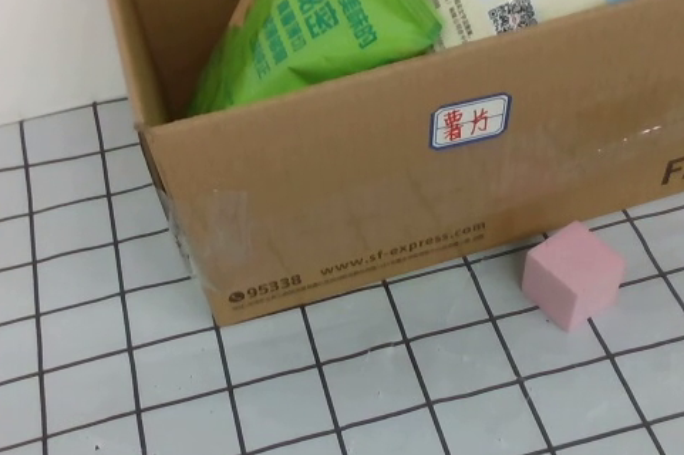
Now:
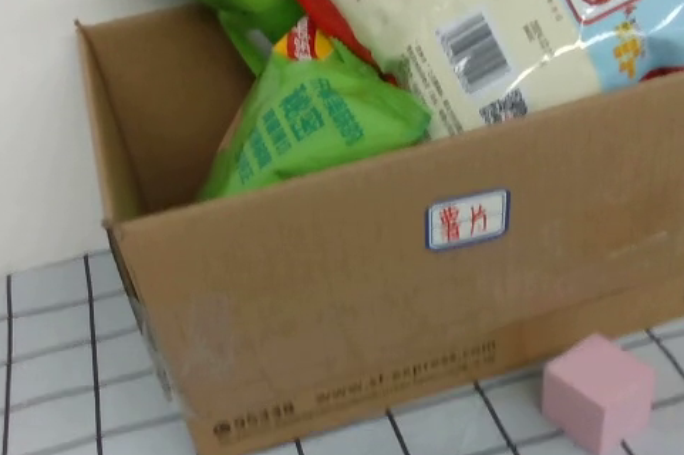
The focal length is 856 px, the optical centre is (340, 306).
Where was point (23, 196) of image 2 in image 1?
[32, 48]
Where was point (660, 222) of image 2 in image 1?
[648, 120]
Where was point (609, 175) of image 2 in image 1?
[605, 81]
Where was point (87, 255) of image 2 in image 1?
[95, 103]
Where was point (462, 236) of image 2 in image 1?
[464, 136]
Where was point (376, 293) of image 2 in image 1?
[380, 186]
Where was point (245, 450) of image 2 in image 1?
[255, 313]
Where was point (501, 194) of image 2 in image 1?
[503, 98]
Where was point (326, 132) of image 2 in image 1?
[340, 32]
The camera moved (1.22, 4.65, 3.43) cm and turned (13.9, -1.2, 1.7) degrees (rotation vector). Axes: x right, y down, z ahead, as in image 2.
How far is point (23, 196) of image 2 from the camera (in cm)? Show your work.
Same point in image 1: (32, 48)
Lens distortion: small
Without the rotation = (32, 48) rotated by (-13.9, 1.2, -1.7) degrees = (60, 272)
Parallax in y = 272 − 196 = 76 px
Pixels from centre = 272 − 306 = -34 px
Depth = (focal length × move down − pixels from centre × move ahead) / parallax = (856 × 4.65 − (-34) × 3.43) / 76 = (3980.4 − (-116.62)) / 76 = 4097.02 / 76 = 53.9 cm
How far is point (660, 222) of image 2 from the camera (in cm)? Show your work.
Same point in image 1: (648, 120)
Lens distortion: small
Without the rotation = (648, 120) rotated by (-13.9, 1.2, -1.7) degrees = (658, 321)
Parallax in y = 321 − 222 = 99 px
Pixels from centre = 321 − 306 = 15 px
Depth = (focal length × move down − pixels from centre × move ahead) / parallax = (856 × 4.65 − 15 × 3.43) / 99 = (3980.4 − 51.45) / 99 = 3928.95 / 99 = 39.7 cm
